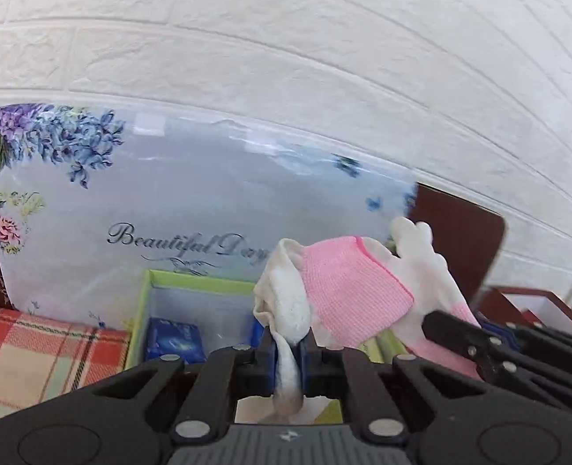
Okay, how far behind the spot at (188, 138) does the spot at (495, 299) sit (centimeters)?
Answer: 19.6 cm
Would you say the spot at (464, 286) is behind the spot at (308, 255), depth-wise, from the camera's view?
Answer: yes
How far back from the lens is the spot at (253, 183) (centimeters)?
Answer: 31.5 cm
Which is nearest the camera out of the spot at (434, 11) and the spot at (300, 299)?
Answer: the spot at (300, 299)
